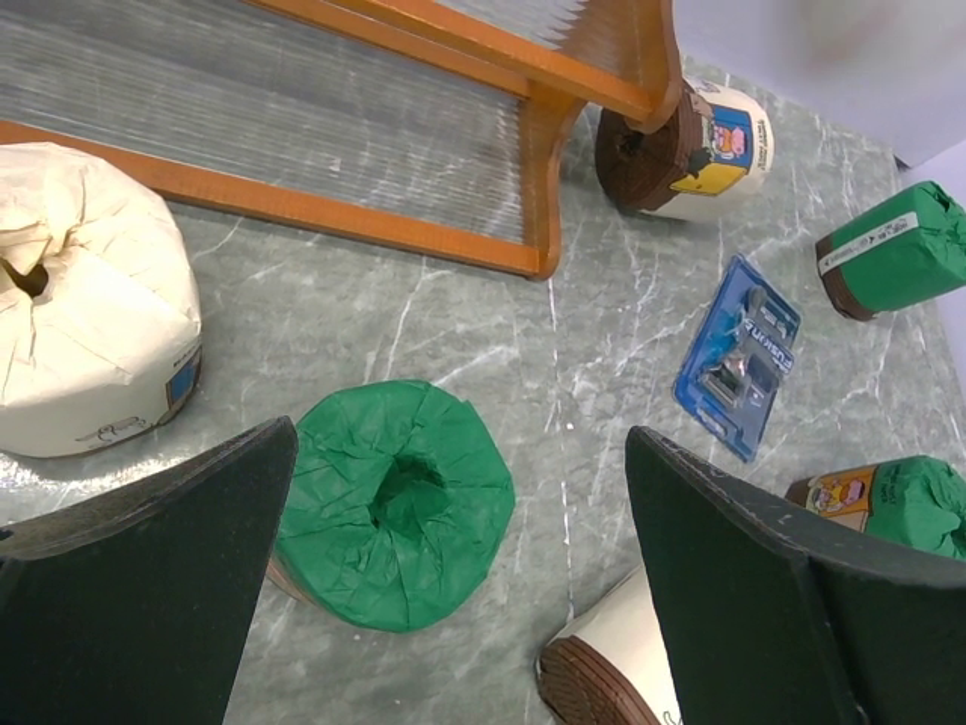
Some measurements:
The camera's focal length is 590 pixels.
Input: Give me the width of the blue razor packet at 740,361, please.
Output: roughly 9 cm
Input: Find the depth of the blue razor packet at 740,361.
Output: roughly 53 cm
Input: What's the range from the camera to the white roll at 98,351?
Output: roughly 23 cm
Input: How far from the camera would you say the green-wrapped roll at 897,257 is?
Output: roughly 59 cm
